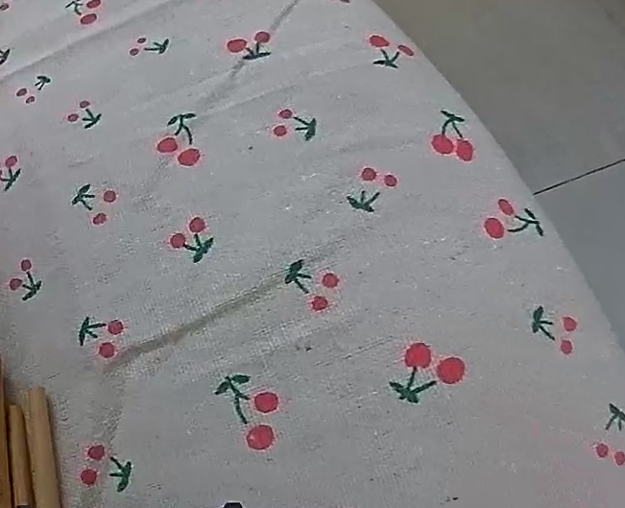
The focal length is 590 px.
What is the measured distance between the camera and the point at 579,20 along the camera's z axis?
0.539m

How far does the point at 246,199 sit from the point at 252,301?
2.8 cm

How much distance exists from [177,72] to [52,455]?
0.382 feet

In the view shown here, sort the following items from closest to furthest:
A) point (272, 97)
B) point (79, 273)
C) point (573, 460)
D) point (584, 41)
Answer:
1. point (573, 460)
2. point (79, 273)
3. point (272, 97)
4. point (584, 41)

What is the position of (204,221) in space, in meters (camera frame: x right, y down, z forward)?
(-0.027, -0.008, 0.150)

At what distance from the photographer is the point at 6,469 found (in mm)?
119

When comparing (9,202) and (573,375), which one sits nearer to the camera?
(573,375)

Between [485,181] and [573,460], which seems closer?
[573,460]

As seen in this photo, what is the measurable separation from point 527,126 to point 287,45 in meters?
0.362

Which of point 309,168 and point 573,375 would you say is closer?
point 573,375

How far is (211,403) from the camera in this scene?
0.426 ft

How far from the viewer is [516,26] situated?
1.740 feet

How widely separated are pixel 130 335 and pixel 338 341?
0.164 ft

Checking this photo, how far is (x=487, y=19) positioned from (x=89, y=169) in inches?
19.32

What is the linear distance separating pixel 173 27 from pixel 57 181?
6.6cm

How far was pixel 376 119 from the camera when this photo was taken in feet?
0.530

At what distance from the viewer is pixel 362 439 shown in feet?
0.413

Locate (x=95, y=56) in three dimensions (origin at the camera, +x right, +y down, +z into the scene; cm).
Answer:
(-6.6, -6.7, 17.8)

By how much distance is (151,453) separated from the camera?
0.410 feet

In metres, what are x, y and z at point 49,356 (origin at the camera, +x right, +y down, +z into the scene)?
(-0.065, 0.025, 0.135)

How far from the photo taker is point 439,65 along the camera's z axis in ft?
1.655

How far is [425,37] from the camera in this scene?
520 millimetres

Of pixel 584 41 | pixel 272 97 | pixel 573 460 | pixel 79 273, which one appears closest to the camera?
pixel 573 460
